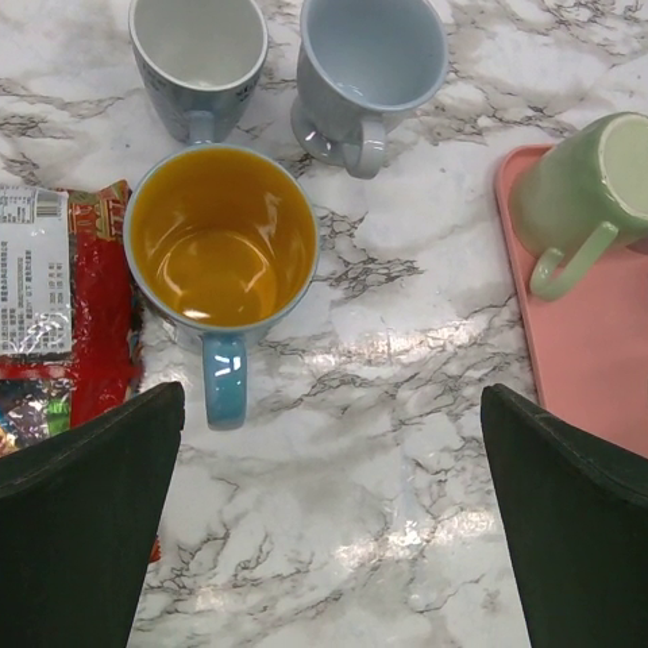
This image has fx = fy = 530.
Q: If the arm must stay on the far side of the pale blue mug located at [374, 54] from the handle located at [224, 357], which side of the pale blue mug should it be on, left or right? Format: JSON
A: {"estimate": "right"}
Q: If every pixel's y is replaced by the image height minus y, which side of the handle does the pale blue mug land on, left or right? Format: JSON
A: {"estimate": "right"}
